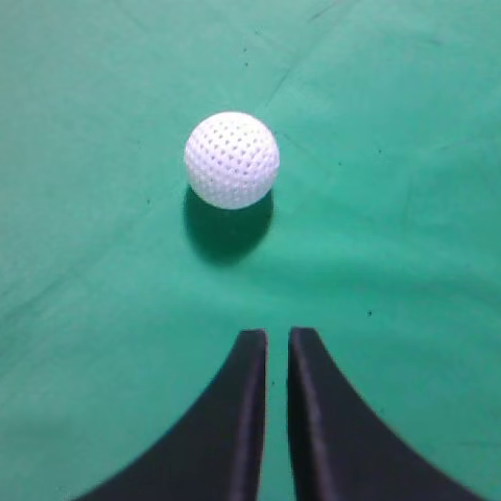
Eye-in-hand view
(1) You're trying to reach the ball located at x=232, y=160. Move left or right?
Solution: left
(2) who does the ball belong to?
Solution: i can't tell who owns it from the photo.
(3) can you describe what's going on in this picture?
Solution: a white dimpled ball is sitting on a green, slightly wrinkled surface with small dark specks on it. two dark gripper fingers reach in from the bottom of the view, and they aren't holding anything.
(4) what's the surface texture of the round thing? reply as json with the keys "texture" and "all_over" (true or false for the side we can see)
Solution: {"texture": "dimpled", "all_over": true}
